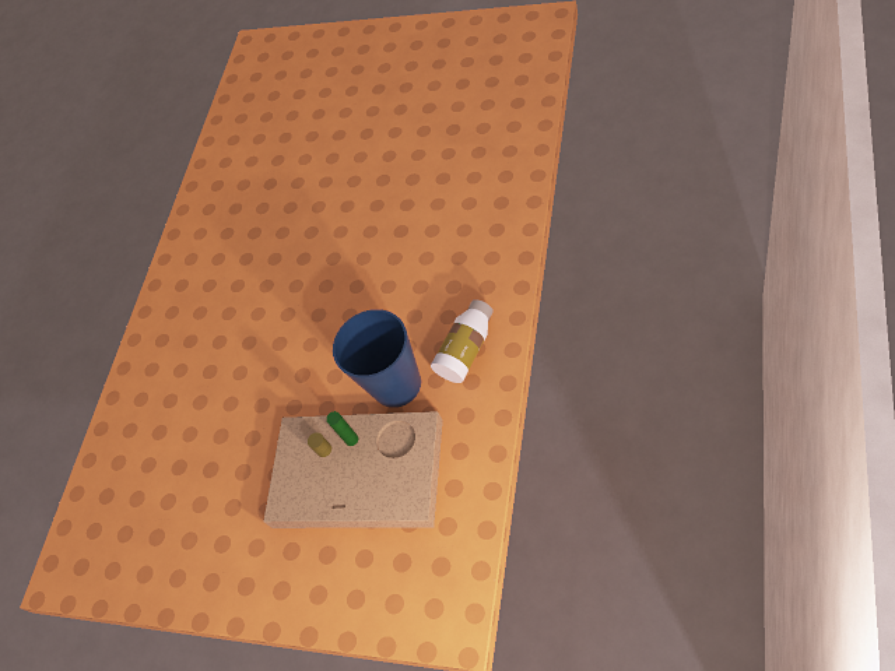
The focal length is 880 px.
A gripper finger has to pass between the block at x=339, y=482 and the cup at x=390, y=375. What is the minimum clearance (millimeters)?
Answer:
16
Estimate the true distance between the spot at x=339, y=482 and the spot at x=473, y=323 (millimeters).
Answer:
249
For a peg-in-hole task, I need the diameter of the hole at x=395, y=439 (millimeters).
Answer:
48
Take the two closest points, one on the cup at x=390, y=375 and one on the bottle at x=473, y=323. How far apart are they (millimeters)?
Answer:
16
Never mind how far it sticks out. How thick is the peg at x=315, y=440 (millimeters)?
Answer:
20
